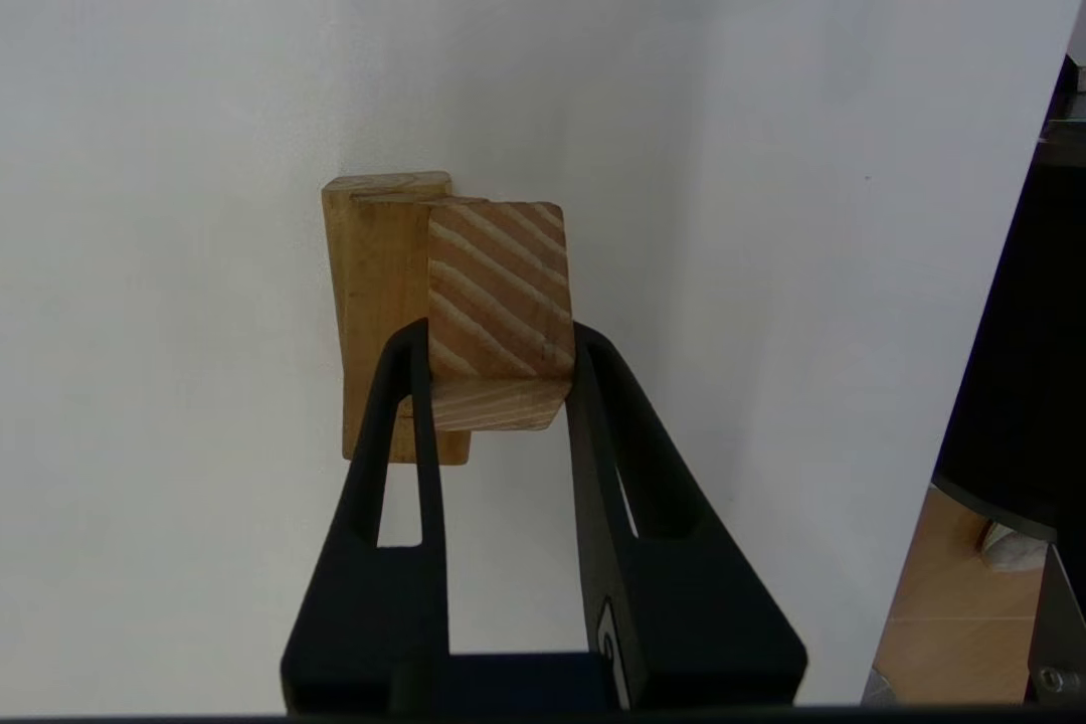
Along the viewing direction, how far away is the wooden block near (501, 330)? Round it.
That's 11 cm.
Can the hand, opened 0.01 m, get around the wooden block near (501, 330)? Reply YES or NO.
NO
